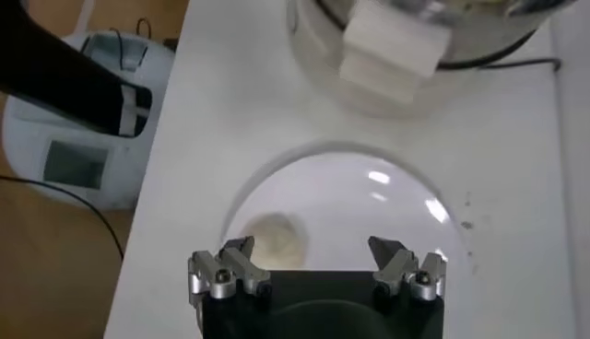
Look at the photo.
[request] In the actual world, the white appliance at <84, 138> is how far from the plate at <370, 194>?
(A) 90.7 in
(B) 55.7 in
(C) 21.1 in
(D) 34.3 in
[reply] D
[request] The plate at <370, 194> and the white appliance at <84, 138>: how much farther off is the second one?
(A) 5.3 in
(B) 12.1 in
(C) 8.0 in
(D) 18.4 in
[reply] D
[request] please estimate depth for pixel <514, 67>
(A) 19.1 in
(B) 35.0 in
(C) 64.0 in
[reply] A
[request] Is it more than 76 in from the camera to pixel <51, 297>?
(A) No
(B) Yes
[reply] A
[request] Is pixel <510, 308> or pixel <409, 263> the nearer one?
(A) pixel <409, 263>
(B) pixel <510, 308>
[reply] A
